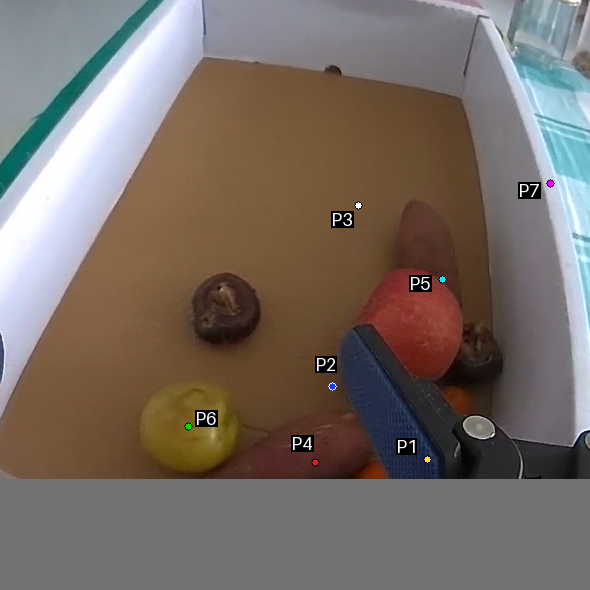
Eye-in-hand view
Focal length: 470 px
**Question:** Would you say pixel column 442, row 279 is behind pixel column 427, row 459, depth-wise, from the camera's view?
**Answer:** yes

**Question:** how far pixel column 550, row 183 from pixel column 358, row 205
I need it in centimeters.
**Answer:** Around 15.0 cm.

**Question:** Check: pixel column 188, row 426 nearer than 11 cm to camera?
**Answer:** no

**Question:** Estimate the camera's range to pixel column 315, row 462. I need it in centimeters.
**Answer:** Somewhere near 20.8 cm.

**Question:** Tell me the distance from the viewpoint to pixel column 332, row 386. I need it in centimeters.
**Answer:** It's 27.2 cm away.

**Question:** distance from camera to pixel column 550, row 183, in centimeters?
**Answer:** I'd say 25.8 cm.

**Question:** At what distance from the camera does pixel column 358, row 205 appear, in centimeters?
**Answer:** That's 36.1 cm.

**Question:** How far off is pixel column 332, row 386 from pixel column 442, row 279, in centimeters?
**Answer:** That's roughly 9.5 cm.

